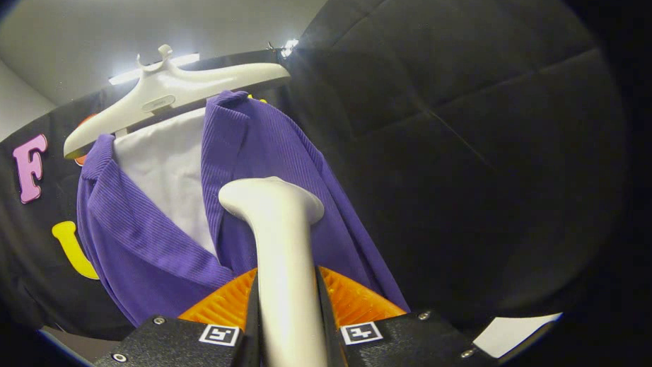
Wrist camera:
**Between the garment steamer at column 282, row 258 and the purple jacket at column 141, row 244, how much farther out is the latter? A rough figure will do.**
6 cm.

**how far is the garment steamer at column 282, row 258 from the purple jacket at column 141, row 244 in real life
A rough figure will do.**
17 cm.

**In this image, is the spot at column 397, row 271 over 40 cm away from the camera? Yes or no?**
Yes.

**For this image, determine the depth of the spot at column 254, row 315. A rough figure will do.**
8 cm.

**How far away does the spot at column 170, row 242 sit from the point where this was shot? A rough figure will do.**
19 cm.

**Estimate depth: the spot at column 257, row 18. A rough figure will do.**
198 cm.

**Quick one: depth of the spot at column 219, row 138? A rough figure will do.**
22 cm.

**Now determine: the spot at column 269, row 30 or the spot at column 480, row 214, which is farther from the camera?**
The spot at column 269, row 30.

